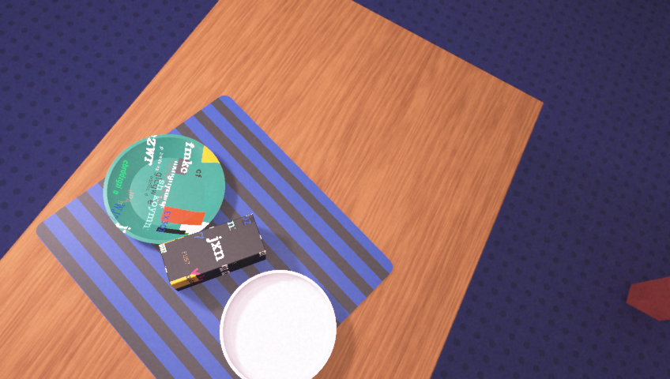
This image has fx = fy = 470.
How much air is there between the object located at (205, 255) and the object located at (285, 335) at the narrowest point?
Approx. 0.8 inches.
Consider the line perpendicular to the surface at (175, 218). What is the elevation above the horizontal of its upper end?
Approx. 90°.
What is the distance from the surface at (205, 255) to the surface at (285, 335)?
Approx. 5.7 inches.
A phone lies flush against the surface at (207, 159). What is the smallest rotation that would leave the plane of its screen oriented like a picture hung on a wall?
Approx. 53°.
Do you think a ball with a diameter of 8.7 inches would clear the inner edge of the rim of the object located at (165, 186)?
No.
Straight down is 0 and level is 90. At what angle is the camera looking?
Approx. 21°.
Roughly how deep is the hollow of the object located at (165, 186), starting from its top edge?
Approx. 0.7 inches.
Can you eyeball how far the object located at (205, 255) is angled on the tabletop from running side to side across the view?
Approx. 22°.
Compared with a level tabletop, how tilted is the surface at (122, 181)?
Approx. 34°.
